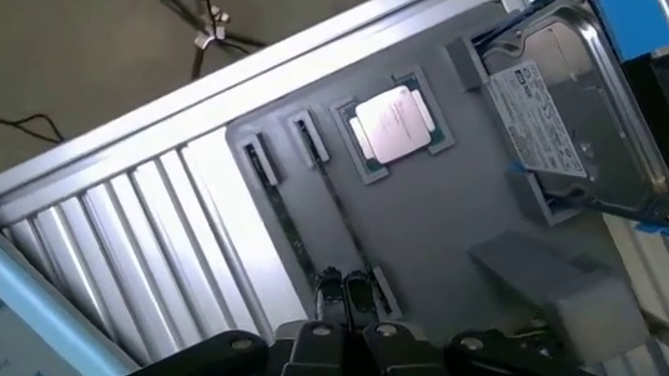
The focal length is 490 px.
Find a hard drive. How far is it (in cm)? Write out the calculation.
Position in the image: (576, 126)
Endpoints: (525, 17), (615, 212)
Size in the image = √((615 − 525)² + (212 − 17)²) = 215 px
Real size ≈ 9.6 cm
Distance from the camera = focal length × real size ÷ size in the image = 490 × 9.6 ÷ 215 = 21.9 cm
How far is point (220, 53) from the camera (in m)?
0.885
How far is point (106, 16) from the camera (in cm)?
123.6
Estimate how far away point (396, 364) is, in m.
0.092
